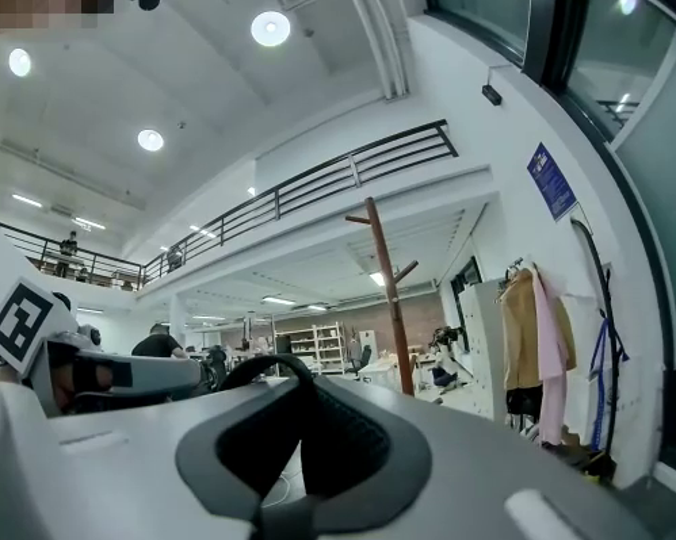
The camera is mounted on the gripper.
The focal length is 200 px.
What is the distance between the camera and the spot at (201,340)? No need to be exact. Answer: 3.63 metres from the camera.
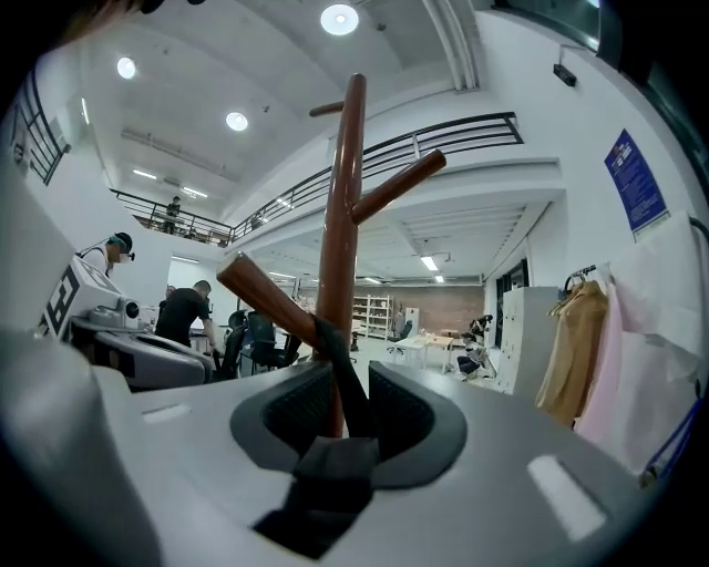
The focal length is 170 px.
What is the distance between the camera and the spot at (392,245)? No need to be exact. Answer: 3.45 metres from the camera.
